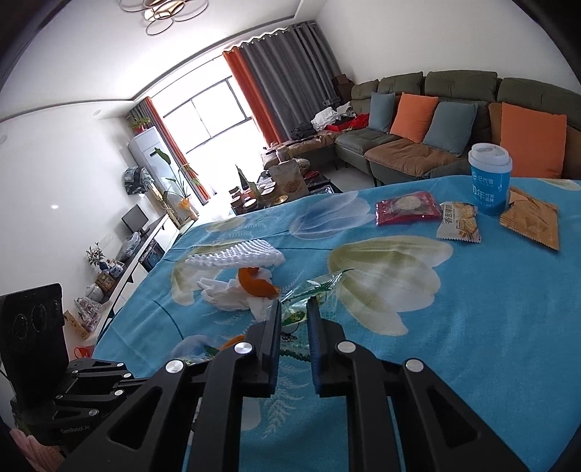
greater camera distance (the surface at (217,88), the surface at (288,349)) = the surface at (217,88)
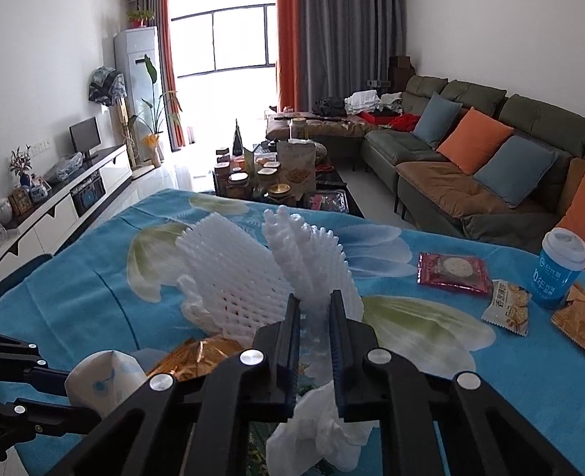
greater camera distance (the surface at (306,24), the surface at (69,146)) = the surface at (306,24)
